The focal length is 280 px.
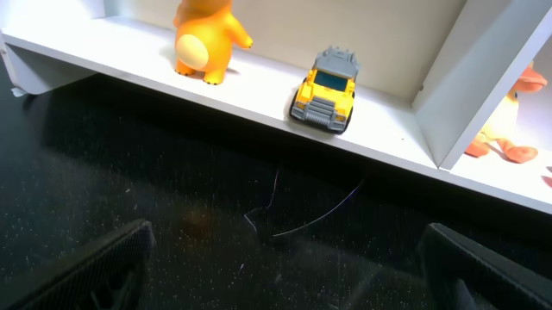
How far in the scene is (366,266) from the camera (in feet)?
0.922

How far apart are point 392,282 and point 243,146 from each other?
0.822ft

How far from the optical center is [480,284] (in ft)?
0.223

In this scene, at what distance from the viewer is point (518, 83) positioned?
306mm

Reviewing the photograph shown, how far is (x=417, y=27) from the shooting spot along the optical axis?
38.7cm

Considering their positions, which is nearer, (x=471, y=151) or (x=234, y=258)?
(x=234, y=258)

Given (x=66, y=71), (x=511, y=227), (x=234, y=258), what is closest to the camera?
(x=234, y=258)

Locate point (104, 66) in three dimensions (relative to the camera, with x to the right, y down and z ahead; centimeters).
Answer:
(-19.3, -10.5, 32.5)

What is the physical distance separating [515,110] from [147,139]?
1.496ft

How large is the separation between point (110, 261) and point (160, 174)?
0.268 meters

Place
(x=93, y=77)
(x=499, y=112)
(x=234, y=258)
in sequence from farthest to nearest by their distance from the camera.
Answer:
(x=93, y=77), (x=499, y=112), (x=234, y=258)

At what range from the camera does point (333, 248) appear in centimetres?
29.2

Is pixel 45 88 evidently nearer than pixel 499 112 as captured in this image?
No

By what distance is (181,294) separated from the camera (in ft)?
0.736

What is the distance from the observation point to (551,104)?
0.365m

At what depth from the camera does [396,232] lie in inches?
12.94

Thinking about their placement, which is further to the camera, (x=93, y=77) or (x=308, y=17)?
(x=93, y=77)

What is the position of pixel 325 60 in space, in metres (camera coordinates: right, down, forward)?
(0.057, -0.098, 0.286)

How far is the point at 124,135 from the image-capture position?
377 millimetres

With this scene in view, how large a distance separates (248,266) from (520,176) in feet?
1.029

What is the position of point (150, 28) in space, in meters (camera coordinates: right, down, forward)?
(-0.202, -0.215, 0.469)

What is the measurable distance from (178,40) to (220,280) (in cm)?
25.7

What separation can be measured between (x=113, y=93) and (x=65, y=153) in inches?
6.75
